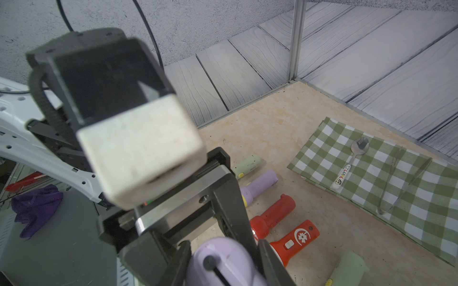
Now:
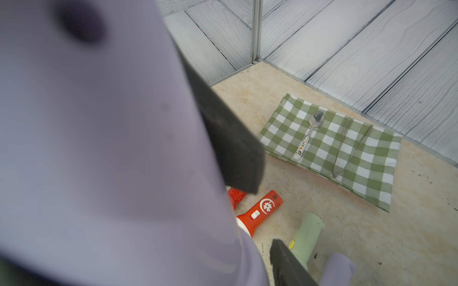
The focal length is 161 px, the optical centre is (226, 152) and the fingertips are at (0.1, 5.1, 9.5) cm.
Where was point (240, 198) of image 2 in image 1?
[273, 223]
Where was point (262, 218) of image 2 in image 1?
[296, 249]
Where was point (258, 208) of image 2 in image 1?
[292, 238]
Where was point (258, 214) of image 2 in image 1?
[292, 244]
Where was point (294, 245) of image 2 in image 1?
[332, 284]
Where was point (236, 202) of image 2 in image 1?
[269, 228]
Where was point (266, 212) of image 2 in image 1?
[301, 243]
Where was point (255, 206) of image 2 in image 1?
[289, 235]
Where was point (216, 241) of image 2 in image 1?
out of view
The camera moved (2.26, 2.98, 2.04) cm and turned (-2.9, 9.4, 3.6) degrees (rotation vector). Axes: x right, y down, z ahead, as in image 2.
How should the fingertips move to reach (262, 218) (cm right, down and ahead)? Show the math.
In image 1: (296, 249)
Lens distortion: small, but non-square pixels can throw off triangulation
Estimated depth ≈ 32.4 cm
Right of the camera ≈ 7.3 cm
Down from the camera ≈ 12.4 cm
From the fingertips = (right, down, depth) - fingertips = (7.3, 12.4, 32.4) - (0.1, 5.1, 9.5) = (7.2, 7.3, 22.9) cm
Would the fingertips close on that exact spot? no
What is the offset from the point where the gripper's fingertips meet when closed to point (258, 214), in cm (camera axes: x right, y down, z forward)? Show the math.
In image 1: (292, 244)
Lens distortion: small, but non-square pixels can throw off triangulation
Estimated depth ≈ 32.4 cm
Right of the camera ≈ 6.6 cm
Down from the camera ≈ 11.7 cm
From the fingertips = (right, down, depth) - fingertips = (6.6, 11.7, 32.4) - (0.1, 5.1, 9.5) = (6.5, 6.6, 22.9) cm
Would the fingertips close on that exact spot? no
